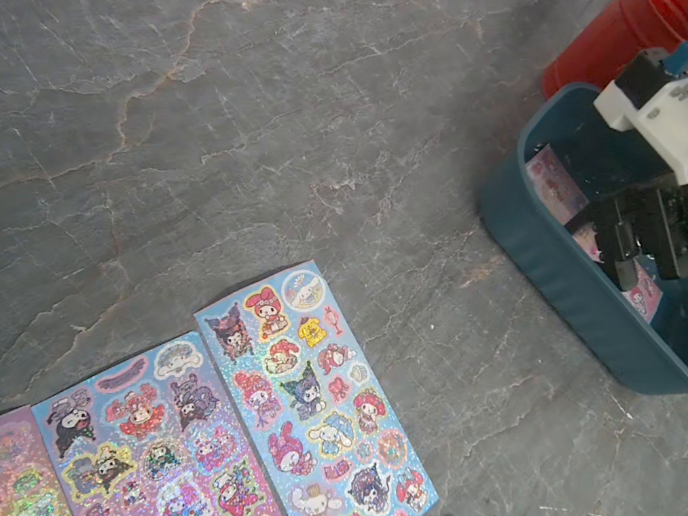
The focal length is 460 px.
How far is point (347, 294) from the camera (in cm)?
32.0
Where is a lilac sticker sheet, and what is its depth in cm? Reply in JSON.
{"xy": [350, 476], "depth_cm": 27.6}
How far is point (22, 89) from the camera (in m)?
0.284
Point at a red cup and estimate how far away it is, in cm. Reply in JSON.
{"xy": [630, 27], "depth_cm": 39.0}
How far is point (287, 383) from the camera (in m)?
0.280
